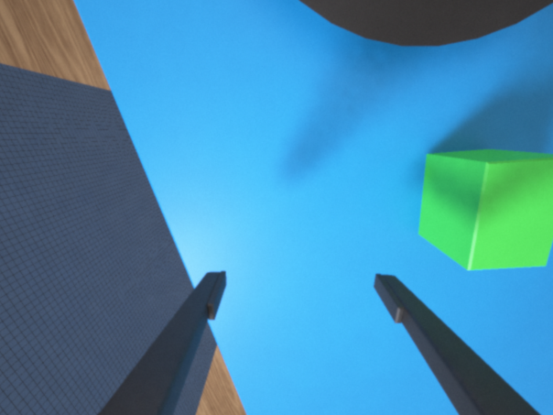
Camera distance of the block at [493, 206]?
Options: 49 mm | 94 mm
94 mm
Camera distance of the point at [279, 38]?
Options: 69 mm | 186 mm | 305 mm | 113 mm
113 mm
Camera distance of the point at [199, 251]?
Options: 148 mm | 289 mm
148 mm
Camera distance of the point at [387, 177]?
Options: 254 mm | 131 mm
131 mm
